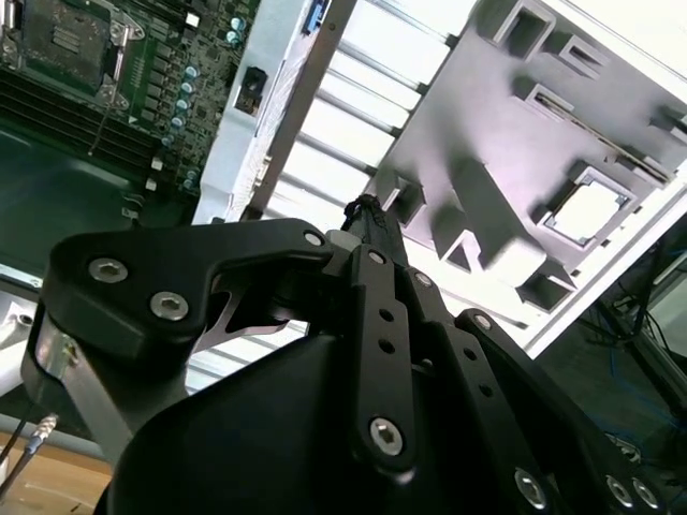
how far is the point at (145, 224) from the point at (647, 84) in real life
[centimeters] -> 40.4 cm
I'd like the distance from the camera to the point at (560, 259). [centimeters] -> 40.8 cm
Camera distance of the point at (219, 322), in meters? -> 0.100 m
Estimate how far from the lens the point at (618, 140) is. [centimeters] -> 34.6 cm
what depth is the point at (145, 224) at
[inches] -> 13.0 in
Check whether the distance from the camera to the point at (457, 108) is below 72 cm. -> yes
